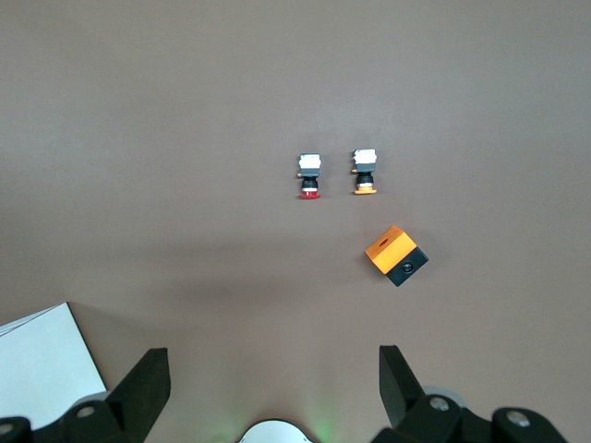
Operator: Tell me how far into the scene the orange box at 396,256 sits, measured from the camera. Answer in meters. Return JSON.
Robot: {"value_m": 0.590}
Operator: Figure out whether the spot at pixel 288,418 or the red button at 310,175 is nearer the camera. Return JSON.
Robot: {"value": "red button at 310,175"}
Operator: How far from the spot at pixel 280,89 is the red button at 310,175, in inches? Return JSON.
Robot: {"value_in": 6.4}
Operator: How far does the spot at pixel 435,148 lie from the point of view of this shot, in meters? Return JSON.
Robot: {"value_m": 0.636}
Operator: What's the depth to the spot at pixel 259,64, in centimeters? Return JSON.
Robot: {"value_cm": 62.2}
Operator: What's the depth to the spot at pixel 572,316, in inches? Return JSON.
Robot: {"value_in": 26.5}
